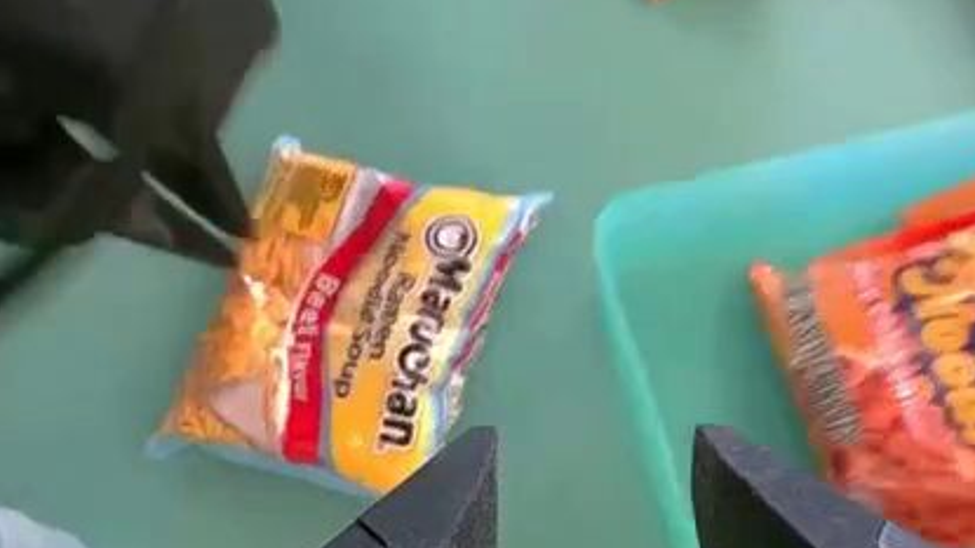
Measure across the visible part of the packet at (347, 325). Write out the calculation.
Actual span ≈ 12.2 cm
Edges: (288, 468), (407, 182)
Span in the image = √((407 − 288)² + (468 − 182)²) = 310 px
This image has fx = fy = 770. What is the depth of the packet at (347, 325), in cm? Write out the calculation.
Distance from the camera = focal length × actual span ÷ span in the image = 770 × 12.2 ÷ 310 = 30.3 cm
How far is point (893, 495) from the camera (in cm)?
27.9
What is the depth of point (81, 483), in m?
0.305
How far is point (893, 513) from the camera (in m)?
0.279
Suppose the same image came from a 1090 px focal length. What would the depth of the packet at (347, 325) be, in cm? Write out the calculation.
Distance from the camera = focal length × actual span ÷ span in the image = 1090 × 12.2 ÷ 310 = 42.9 cm
